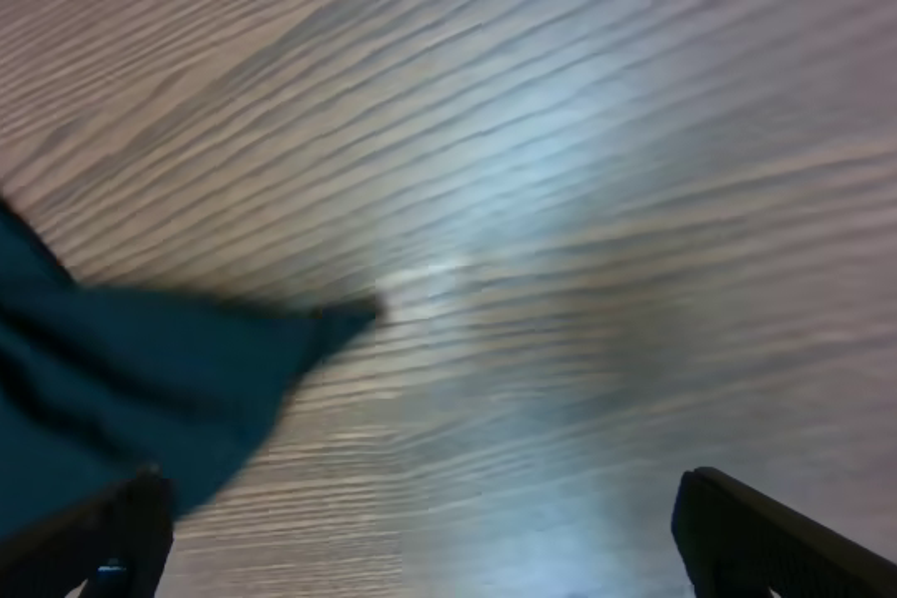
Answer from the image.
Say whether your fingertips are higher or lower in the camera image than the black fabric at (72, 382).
lower
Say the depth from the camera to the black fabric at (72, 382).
approx. 29.7 cm
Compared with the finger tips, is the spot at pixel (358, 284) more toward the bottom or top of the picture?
top
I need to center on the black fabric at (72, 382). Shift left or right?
left
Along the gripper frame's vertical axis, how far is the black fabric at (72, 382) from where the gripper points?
9.5 cm down
